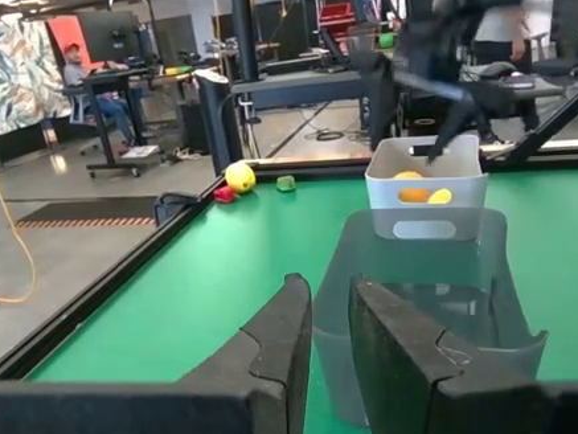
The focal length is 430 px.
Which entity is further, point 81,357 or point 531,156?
point 531,156

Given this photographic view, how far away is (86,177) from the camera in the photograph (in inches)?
174.22

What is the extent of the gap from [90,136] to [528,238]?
6.149 meters

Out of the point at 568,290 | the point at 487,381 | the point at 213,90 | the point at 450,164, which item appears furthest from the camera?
the point at 213,90

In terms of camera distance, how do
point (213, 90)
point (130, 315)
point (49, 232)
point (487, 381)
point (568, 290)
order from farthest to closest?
point (49, 232) → point (213, 90) → point (130, 315) → point (568, 290) → point (487, 381)

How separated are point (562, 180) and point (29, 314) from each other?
2379mm

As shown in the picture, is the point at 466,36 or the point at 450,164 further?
the point at 450,164

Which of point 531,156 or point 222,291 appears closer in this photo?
point 222,291

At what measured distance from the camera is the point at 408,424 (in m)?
0.066

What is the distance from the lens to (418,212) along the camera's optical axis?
41.2 cm

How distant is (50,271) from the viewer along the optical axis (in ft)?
8.448

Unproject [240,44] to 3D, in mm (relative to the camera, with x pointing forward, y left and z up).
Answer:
(1140, 130, 460)

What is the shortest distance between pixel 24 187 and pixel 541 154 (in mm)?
4888

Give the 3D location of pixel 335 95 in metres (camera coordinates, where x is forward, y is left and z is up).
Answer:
(1.093, -0.118, 0.309)

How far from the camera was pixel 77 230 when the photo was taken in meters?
3.116

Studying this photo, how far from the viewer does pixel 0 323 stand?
2.118 metres

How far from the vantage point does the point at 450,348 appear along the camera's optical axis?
0.219 ft

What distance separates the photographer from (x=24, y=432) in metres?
0.036

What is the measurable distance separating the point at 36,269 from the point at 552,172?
2.826 meters

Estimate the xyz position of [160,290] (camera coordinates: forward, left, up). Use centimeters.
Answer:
(50.5, 15.1, -8.7)

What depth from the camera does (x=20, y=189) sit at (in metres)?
4.338

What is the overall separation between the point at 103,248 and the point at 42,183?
2.206m

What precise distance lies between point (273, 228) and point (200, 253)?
0.111m
